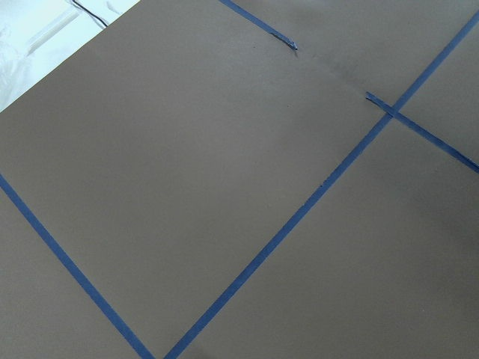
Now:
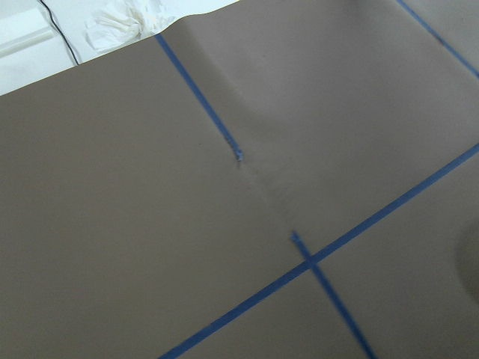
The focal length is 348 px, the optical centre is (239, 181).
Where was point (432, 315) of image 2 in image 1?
out of view
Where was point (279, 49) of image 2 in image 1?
out of view
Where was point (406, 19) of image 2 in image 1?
out of view
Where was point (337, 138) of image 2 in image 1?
out of view
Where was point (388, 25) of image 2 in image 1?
out of view
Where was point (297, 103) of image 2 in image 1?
out of view
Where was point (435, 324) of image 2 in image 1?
out of view
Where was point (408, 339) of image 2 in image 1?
out of view
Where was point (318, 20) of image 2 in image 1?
out of view
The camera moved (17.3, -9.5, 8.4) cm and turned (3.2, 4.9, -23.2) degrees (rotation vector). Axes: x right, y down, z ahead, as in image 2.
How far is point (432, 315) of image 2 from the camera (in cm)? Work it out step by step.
Same point in image 1: out of view, so can't triangulate
Estimated depth ≈ 38.5 cm
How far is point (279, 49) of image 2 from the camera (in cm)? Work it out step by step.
Same point in image 1: out of view, so can't triangulate
Estimated depth ≈ 49.2 cm
